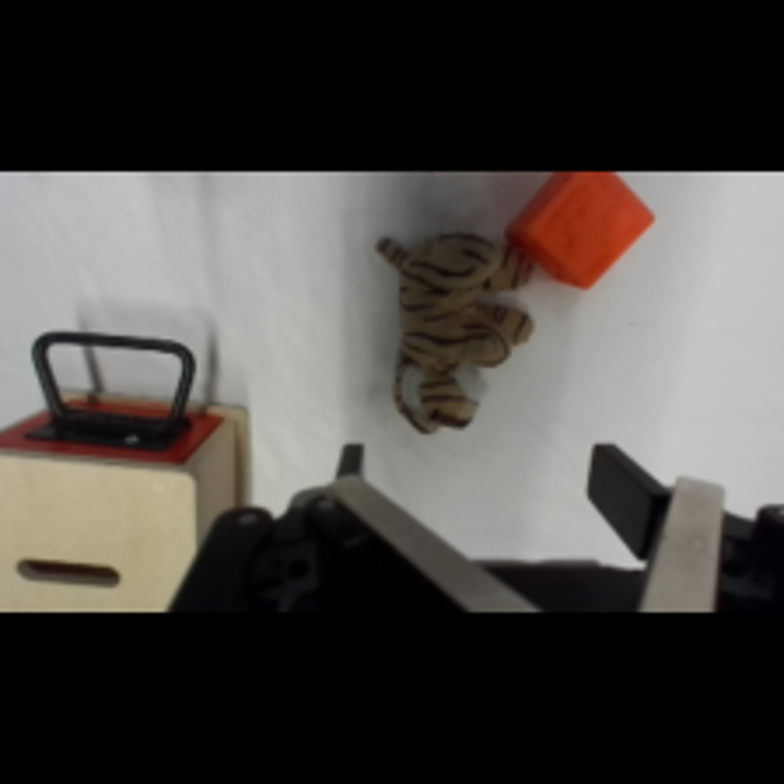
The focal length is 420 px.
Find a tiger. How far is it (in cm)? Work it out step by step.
Position in the image: (449, 327)
Endpoints: (454, 235), (472, 413)
Span in the image = sqrt((472 - 454)**2 + (413 - 235)**2) = 179 px
Real span ~ 11.2 cm
Distance from the camera = focal length * real span / span in the image = 420 * 11.2 / 179 = 26.3 cm
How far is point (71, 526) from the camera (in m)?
0.25
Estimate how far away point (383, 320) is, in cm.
31.2
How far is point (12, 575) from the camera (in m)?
0.26
